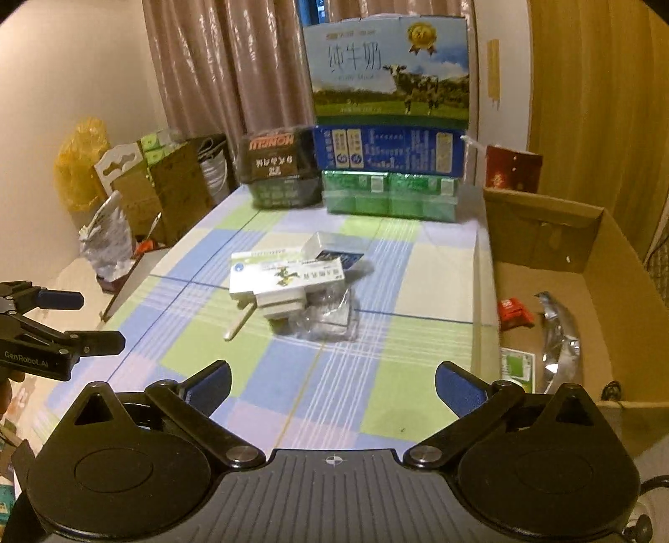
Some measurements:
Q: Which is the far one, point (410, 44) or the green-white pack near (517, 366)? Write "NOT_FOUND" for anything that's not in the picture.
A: Point (410, 44)
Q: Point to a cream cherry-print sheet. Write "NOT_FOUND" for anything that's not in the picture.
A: NOT_FOUND
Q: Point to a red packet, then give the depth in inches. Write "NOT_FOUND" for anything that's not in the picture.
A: (514, 313), 14.0 inches
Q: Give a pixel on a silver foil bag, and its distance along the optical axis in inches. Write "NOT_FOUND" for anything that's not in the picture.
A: (560, 334), 10.9 inches
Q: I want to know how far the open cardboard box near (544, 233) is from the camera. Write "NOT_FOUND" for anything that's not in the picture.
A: 15.6 inches
